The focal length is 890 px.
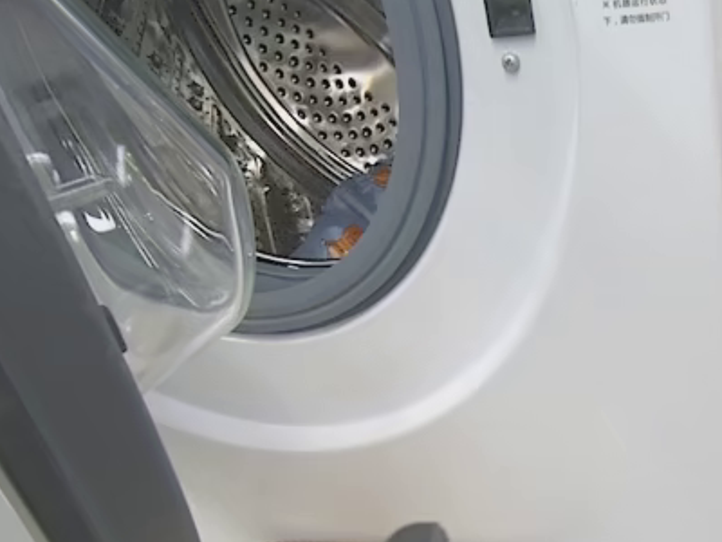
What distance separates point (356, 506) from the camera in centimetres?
57.5

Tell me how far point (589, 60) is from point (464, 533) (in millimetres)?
301

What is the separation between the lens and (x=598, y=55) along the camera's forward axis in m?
0.376

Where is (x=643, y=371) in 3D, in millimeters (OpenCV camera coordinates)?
(140, 49, 429)

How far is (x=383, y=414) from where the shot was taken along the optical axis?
54.4 cm

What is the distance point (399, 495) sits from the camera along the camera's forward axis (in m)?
0.552

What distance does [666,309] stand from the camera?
0.408 metres

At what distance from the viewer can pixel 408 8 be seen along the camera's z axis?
0.419m

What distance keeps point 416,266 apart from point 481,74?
113 mm

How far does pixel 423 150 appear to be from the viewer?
451mm

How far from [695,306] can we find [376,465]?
234 millimetres

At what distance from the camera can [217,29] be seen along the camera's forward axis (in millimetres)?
816

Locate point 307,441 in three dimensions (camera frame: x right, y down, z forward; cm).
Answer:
(-3.2, 10.7, 57.1)

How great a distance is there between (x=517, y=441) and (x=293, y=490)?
17.2 cm

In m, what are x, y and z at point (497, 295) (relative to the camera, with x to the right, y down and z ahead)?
(0.071, 0.012, 0.470)

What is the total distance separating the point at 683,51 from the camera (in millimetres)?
357
